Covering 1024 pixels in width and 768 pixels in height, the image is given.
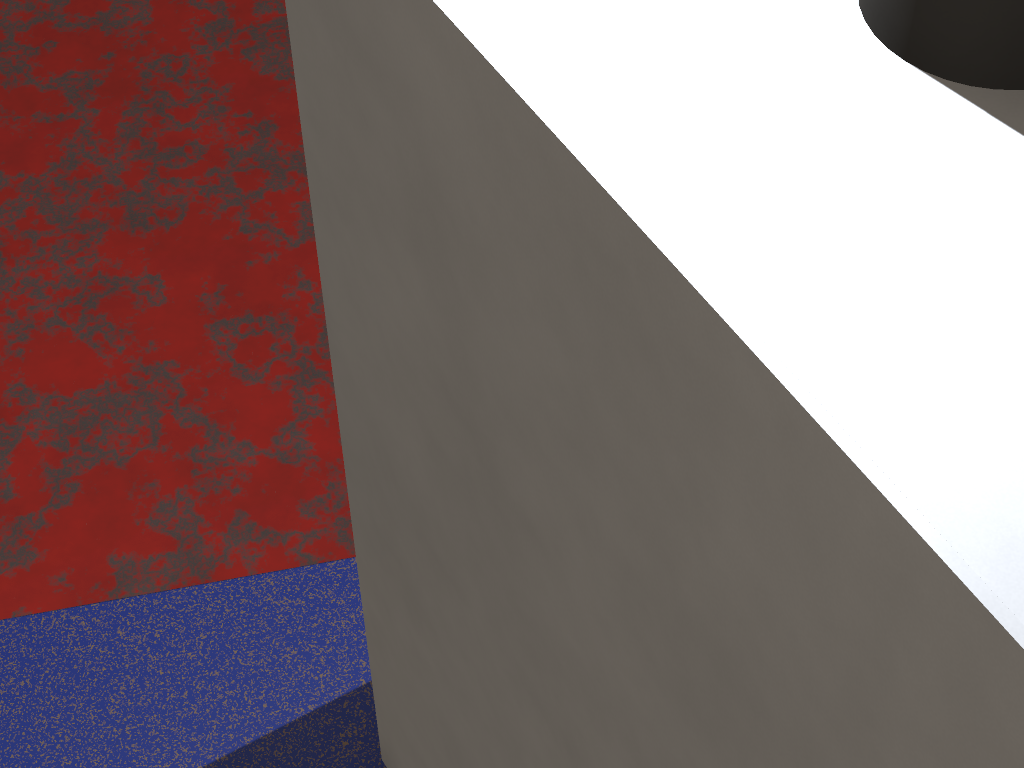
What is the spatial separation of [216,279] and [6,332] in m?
0.23

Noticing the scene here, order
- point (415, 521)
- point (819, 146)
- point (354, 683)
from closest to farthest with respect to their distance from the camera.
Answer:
point (819, 146) < point (415, 521) < point (354, 683)

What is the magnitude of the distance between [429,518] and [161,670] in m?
0.38

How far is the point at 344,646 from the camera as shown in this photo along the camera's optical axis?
1130 mm

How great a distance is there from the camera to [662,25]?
1.832 feet

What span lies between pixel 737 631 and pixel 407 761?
495 millimetres

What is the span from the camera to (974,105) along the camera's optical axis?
535 mm

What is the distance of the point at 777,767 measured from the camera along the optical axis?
0.58 meters

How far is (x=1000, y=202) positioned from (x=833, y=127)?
0.05m

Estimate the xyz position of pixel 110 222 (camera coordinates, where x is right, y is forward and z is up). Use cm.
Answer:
(-45.4, 226.1, 18.3)

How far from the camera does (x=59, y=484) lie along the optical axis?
2021 millimetres

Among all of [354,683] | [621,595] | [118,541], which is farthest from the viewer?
[118,541]

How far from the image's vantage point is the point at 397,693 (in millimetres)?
980

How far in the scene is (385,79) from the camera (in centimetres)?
62.9

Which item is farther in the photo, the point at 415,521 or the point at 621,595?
the point at 415,521

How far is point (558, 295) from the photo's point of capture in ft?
1.89

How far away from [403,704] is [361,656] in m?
0.15

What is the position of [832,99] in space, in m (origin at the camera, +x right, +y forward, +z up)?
(0.086, 0.538, 0.077)

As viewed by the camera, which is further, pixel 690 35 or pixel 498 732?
pixel 498 732

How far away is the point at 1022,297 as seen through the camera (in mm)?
490

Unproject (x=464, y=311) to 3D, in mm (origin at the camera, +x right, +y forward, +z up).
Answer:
(-16, 655, 24)

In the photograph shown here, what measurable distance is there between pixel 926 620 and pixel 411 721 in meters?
0.55

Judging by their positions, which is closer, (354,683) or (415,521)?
(415,521)
